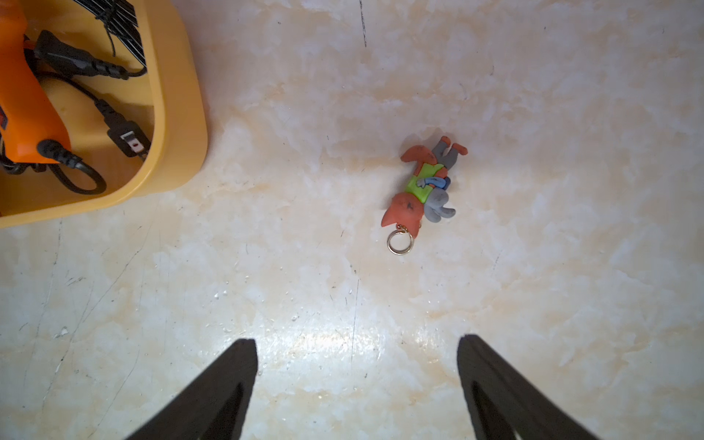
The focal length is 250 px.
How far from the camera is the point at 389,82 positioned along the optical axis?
0.666 ft

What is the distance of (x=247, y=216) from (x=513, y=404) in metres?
0.204

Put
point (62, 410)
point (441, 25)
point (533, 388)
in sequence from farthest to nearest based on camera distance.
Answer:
point (62, 410), point (441, 25), point (533, 388)

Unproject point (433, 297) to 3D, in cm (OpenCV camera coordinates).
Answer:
(7.1, 6.6, 21.8)

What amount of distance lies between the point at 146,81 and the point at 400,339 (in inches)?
11.66

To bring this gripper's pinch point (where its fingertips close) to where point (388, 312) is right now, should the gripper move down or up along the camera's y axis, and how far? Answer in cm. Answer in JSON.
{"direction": "down", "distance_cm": 2.9}

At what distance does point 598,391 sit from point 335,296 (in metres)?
0.253

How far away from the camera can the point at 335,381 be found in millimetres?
224

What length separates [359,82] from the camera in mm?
203

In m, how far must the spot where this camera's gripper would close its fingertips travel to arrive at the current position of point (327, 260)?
0.123

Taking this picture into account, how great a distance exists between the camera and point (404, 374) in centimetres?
22.3

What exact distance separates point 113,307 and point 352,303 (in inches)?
8.36

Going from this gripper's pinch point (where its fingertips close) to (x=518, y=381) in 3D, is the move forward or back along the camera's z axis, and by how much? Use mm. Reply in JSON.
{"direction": "back", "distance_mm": 26}

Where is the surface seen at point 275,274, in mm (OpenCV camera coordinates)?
(-68, 46, 216)

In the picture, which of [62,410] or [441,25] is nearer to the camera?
[441,25]

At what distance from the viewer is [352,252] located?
8.45 inches

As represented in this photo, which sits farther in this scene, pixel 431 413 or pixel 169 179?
pixel 431 413

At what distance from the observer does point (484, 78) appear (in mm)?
203

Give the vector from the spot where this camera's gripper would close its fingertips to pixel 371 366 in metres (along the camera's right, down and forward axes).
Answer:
(0.016, 0.075, 0.128)

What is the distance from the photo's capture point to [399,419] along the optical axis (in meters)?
0.227

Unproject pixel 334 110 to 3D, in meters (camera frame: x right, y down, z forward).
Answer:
(-0.016, -0.083, 0.205)

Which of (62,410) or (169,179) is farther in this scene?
(62,410)

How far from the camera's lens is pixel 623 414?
0.226m

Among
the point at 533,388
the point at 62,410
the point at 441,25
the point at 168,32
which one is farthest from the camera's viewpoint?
the point at 62,410

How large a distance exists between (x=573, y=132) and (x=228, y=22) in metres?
0.297

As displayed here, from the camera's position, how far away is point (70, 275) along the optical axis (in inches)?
8.49
